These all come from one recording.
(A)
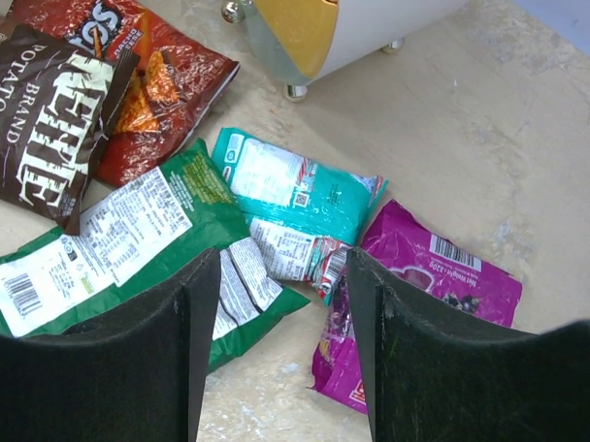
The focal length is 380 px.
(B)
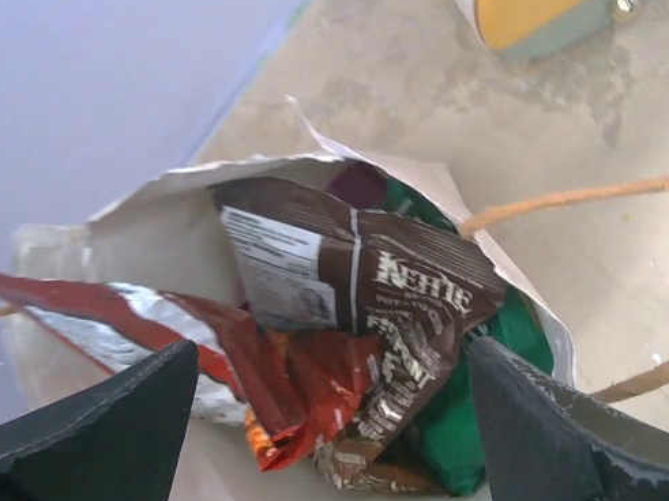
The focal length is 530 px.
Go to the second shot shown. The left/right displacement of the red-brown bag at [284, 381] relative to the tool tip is 0.028 m left.
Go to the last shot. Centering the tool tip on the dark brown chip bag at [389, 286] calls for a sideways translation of 0.024 m right.
